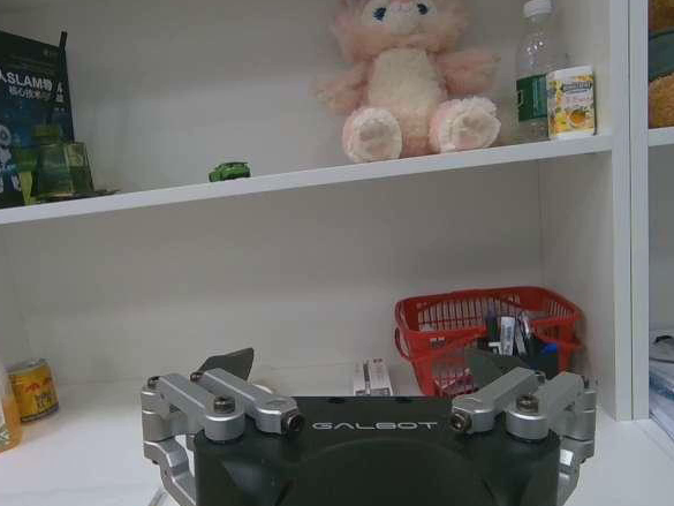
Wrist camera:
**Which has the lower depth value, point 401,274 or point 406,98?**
point 406,98

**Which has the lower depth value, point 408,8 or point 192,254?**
point 408,8

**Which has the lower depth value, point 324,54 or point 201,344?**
point 324,54

